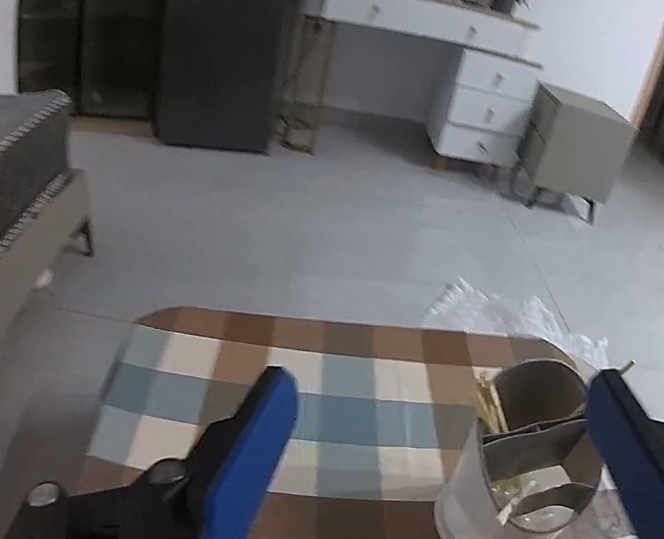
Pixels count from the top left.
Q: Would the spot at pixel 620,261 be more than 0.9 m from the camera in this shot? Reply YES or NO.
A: YES
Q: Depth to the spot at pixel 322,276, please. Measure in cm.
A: Somewhere near 126.8 cm.
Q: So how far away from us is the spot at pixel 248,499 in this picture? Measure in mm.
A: About 93 mm from the camera.
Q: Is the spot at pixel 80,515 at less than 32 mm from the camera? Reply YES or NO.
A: NO
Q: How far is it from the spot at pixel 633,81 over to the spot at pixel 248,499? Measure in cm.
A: Approximately 264.4 cm.
